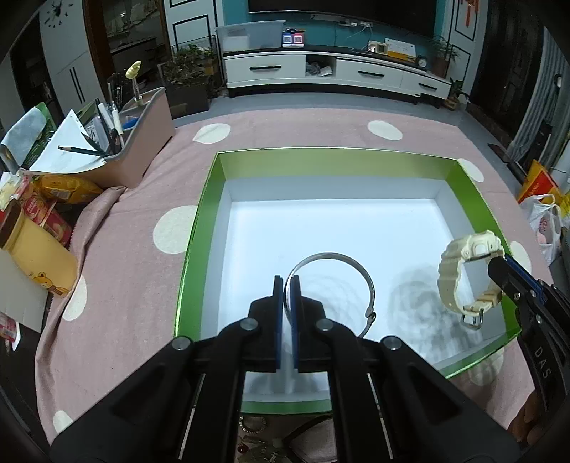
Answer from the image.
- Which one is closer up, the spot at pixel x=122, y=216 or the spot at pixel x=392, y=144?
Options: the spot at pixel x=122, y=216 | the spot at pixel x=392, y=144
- the spot at pixel x=122, y=216
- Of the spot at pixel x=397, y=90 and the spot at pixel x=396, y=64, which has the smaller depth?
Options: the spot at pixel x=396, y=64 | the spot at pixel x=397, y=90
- the spot at pixel x=396, y=64
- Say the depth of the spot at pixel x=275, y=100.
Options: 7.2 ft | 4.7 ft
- 4.7 ft
